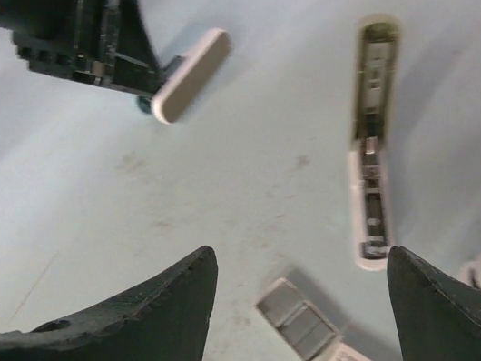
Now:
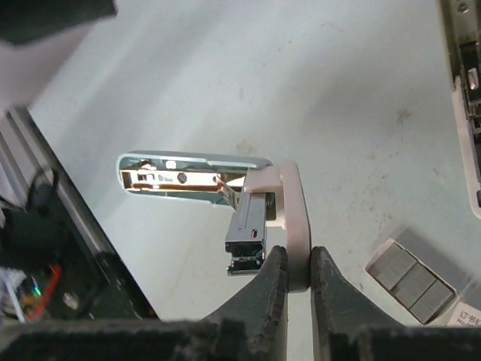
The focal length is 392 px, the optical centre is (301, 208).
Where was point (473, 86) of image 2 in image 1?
[369, 152]
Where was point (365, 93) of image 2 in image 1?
[270, 133]
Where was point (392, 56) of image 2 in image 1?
[298, 105]
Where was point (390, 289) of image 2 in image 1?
[278, 327]
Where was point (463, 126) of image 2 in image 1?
[356, 184]
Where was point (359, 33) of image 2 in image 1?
[270, 74]
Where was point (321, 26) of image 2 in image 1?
[233, 58]
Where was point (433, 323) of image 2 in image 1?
out of view
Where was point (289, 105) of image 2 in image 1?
[190, 126]
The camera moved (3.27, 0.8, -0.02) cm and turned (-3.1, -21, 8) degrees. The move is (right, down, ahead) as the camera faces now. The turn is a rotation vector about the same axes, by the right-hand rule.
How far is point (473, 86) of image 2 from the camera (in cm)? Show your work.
Same point in image 1: (369, 152)
Lens distortion: small
Corrected for the turn = (369, 152) rotated by (3.1, 21, -8) degrees = (524, 99)
Disparity in x = 524 - 473 = 51 px
Pixels from centre = 524 - 301 = 223 px
Depth = (focal length · move right - pixels from centre · move ahead) / disparity = (392 · 3.27 - 223 · (-0.02)) / 51 = (1281.84 - (-4.46)) / 51 = 1286.3 / 51 = 25.2 cm
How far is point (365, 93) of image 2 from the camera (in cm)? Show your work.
Same point in image 1: (270, 133)
Lens distortion: small
Corrected for the turn = (270, 133) rotated by (3.1, 21, -8) degrees = (405, 102)
Disparity in x = 405 - 365 = 40 px
Pixels from centre = 405 - 301 = 104 px
Depth = (focal length · move right - pixels from centre · move ahead) / disparity = (392 · 3.27 - 104 · (-0.02)) / 40 = (1281.84 - (-2.08)) / 40 = 1283.92 / 40 = 32.1 cm
